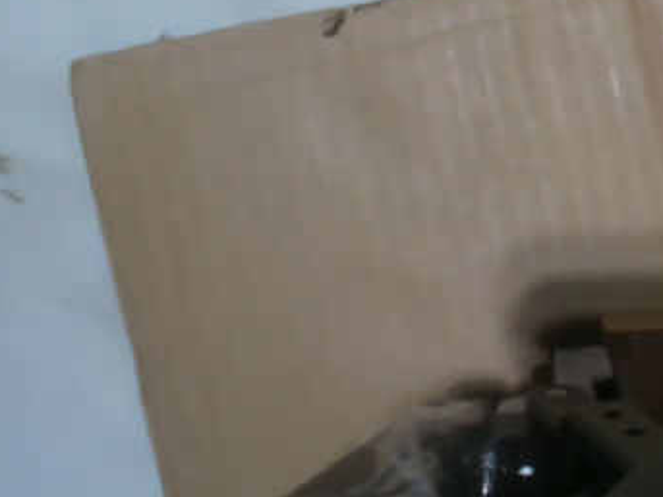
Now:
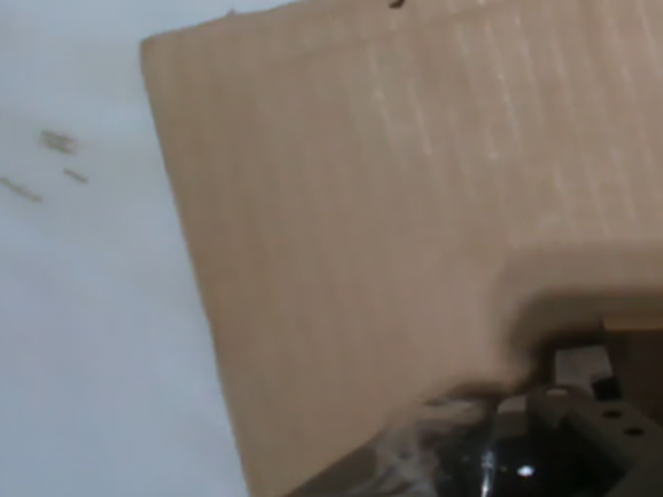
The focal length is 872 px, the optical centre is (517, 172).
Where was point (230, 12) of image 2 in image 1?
[162, 36]
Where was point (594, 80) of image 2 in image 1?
[526, 115]
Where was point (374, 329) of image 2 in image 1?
[298, 358]
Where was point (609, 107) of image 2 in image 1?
[540, 142]
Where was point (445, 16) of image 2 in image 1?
[379, 47]
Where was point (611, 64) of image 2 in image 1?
[543, 100]
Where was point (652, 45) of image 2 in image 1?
[584, 82]
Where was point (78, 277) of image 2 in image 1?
[8, 296]
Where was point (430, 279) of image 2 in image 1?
[356, 309]
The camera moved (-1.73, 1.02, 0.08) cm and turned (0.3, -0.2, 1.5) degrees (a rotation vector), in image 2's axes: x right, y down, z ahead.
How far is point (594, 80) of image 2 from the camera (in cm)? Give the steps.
Same point in image 1: (526, 115)
Lens distortion: small
Without the rotation = (526, 115) rotated by (-0.3, 0.2, -1.5) degrees = (528, 119)
Shift in x = 528 - 594 = -66 px
Pixels from centre = 528 - 517 = 11 px
Depth = (focal length × move right - pixels from centre × move ahead) / shift = (872 × (-1.73) - 11 × 0.08) / (-66) = (-1508.56 - 0.88) / (-66) = -1509.44 / (-66) = 22.9 cm
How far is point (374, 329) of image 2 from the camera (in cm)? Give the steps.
Same point in image 1: (298, 358)
Lens distortion: small
Without the rotation = (298, 358) rotated by (-0.3, 0.2, -1.5) degrees = (306, 368)
Shift in x = 306 - 374 = -68 px
Pixels from centre = 306 - 517 = -211 px
Depth = (focal length × move right - pixels from centre × move ahead) / shift = (872 × (-1.73) - (-211) × 0.08) / (-68) = (-1508.56 - (-16.88)) / (-68) = -1491.68 / (-68) = 21.9 cm
